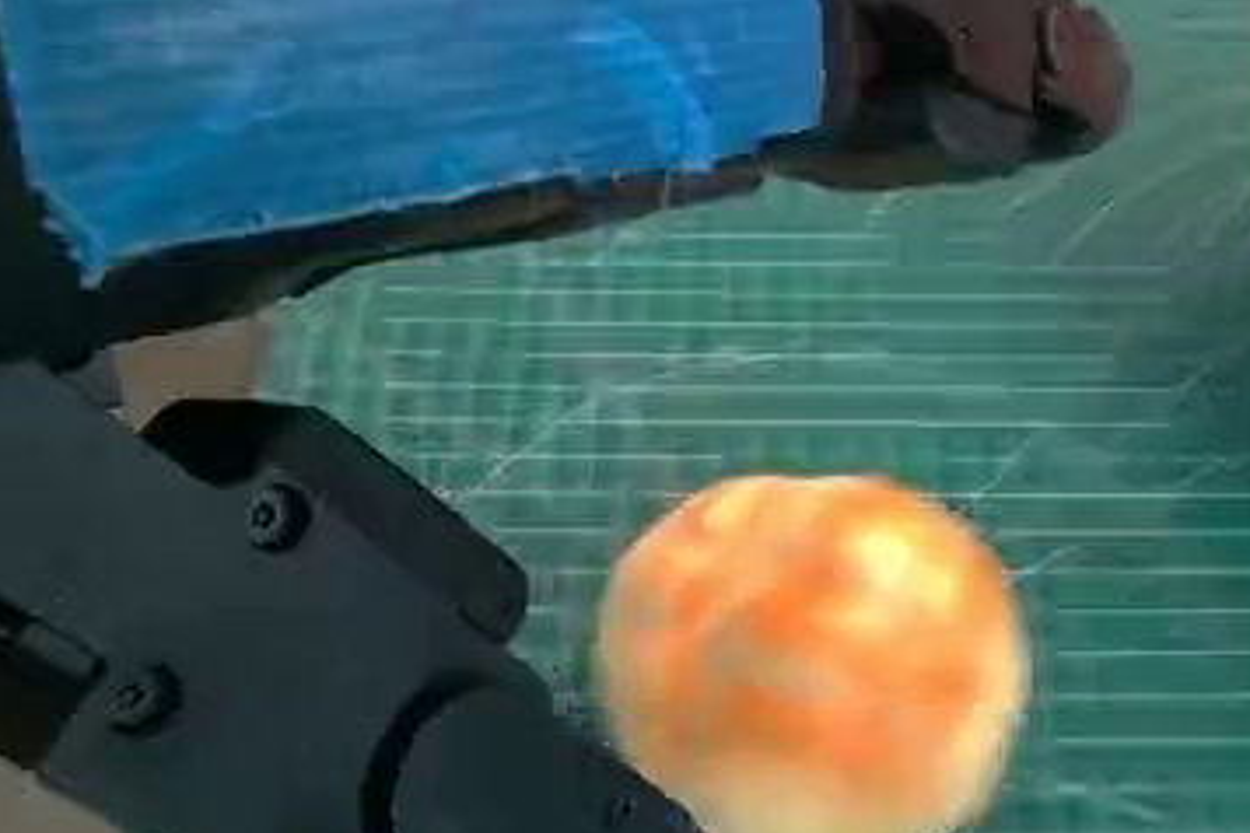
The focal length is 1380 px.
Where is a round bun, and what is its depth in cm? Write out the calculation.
Pixel: (814, 642)
Opposite edges: (672, 516), (974, 818)
Span in pixels = √((974 − 672)² + (818 − 516)²) = 427 px
Real span ≈ 7.5 cm
Depth = focal length × real span / span in pixels = 1380 × 7.5 / 427 = 24.2 cm
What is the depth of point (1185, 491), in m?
0.30
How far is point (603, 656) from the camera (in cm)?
24.3
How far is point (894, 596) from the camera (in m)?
0.23
